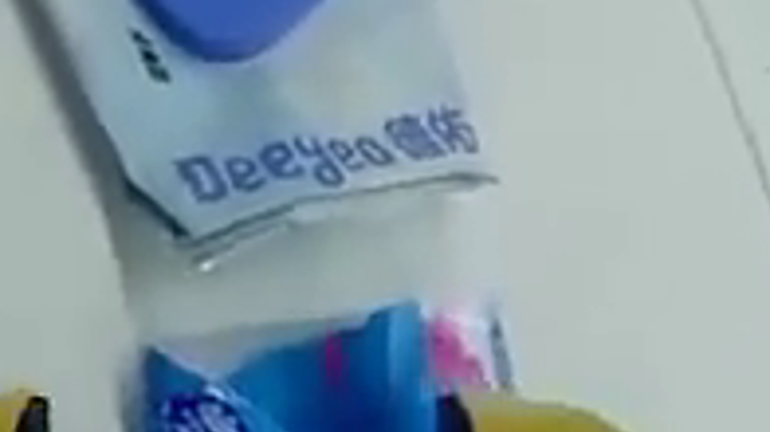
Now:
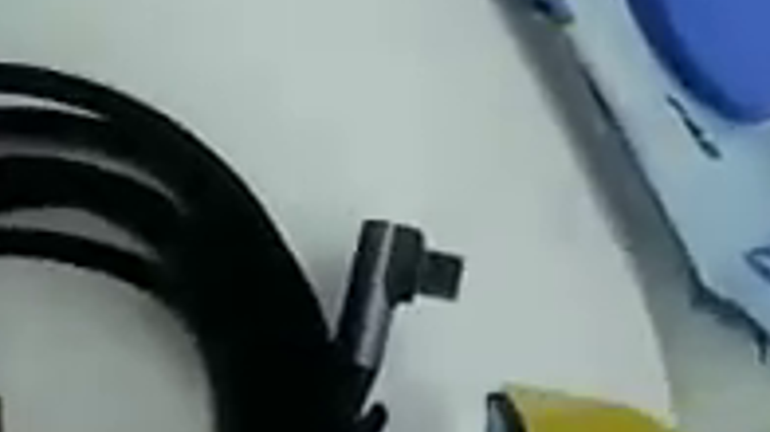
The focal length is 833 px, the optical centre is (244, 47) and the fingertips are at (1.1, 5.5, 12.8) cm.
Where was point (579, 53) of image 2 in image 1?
out of view
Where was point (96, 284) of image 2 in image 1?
out of view
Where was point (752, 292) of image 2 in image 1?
[169, 190]
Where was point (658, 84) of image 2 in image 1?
[125, 22]
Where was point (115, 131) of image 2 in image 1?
out of view
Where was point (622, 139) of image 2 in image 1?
[66, 58]
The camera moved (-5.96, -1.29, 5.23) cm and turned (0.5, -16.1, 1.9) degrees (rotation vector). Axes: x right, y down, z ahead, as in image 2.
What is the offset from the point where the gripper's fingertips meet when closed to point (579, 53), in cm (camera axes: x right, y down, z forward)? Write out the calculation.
Same point in image 1: out of view, so can't triangulate
Depth ≈ 15.8 cm
Right of the camera ≈ 6.7 cm
Down from the camera ≈ 0.1 cm
From the fingertips = (right, down, depth) - fingertips = (6.7, 0.1, 15.8) - (1.1, 5.5, 12.8) = (5.6, -5.4, 3.0) cm
Between the fingers? no
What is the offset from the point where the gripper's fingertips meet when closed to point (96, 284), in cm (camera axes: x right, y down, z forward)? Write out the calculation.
Same point in image 1: out of view, so can't triangulate
Depth ≈ 13.5 cm
Right of the camera ≈ -2.5 cm
Down from the camera ≈ 4.0 cm
From the fingertips = (right, down, depth) - fingertips = (-2.5, 4.0, 13.5) - (1.1, 5.5, 12.8) = (-3.6, -1.5, 0.7) cm
Between the fingers? maybe
